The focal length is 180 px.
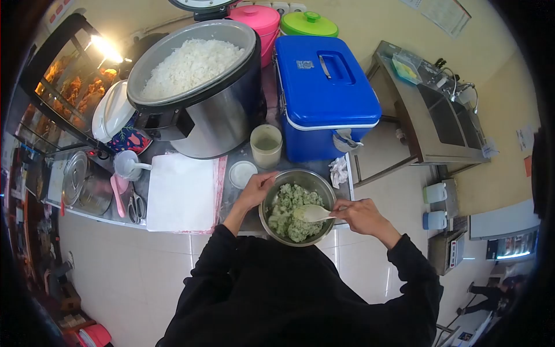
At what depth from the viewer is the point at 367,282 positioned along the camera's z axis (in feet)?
4.940

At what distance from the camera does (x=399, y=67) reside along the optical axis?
2.448 feet

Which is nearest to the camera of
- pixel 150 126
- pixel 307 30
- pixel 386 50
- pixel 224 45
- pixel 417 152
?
pixel 150 126

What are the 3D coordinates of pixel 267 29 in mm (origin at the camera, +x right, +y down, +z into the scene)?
(-23, -505, 486)

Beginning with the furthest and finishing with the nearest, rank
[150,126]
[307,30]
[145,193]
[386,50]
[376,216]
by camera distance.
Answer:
[386,50] → [145,193] → [307,30] → [376,216] → [150,126]

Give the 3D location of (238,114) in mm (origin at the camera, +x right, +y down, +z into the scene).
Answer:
(-95, -159, 468)

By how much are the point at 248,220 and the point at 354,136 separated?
0.391 m

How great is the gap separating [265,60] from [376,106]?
0.422 m

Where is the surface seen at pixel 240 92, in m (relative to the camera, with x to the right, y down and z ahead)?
(-0.084, -0.203, 0.418)

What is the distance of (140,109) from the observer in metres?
0.291

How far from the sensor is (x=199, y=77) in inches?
14.01

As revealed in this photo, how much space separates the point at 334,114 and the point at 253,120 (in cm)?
25.9

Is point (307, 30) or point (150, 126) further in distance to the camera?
point (307, 30)

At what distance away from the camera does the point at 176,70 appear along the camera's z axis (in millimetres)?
370

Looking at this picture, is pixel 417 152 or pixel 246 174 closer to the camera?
pixel 246 174

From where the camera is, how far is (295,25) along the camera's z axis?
462 millimetres

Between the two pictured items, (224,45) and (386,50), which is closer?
(224,45)

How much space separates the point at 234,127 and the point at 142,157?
399 millimetres

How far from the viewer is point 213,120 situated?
1.522 feet

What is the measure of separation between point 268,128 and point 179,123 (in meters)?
0.272

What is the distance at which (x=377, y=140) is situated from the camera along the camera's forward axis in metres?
1.514

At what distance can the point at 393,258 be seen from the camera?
0.996 ft

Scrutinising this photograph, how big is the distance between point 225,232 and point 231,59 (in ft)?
1.448
